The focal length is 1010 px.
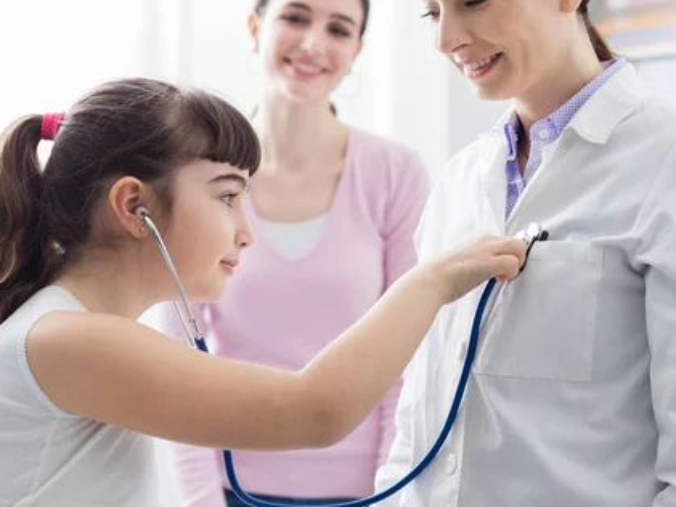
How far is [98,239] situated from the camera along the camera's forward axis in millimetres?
1216

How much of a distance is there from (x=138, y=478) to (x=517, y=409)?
45 cm

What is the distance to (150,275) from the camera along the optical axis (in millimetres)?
1221

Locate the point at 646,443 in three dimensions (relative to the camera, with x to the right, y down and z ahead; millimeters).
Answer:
(346, 213, 1138)

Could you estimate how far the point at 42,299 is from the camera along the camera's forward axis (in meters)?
1.14

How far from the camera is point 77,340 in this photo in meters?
1.05

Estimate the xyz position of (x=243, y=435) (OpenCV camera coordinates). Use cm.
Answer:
(-10, 19, 105)

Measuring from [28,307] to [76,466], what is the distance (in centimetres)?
19

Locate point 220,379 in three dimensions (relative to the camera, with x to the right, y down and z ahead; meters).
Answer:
(-0.12, 0.13, 1.06)

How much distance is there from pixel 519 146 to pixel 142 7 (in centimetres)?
121

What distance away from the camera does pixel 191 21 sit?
2393mm

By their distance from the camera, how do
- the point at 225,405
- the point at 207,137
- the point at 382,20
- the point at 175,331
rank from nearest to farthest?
the point at 225,405 → the point at 207,137 → the point at 175,331 → the point at 382,20

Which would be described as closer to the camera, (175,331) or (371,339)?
(371,339)

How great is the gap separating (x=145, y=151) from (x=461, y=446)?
52 centimetres

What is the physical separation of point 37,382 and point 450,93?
2.13m

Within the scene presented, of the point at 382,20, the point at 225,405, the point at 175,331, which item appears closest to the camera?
the point at 225,405

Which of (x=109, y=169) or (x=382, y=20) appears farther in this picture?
(x=382, y=20)

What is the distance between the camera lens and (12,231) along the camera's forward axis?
1.21 meters

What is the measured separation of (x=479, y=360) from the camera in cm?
123

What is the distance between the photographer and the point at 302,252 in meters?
1.89

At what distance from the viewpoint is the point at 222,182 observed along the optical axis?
1247mm

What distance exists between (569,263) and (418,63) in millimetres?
1914
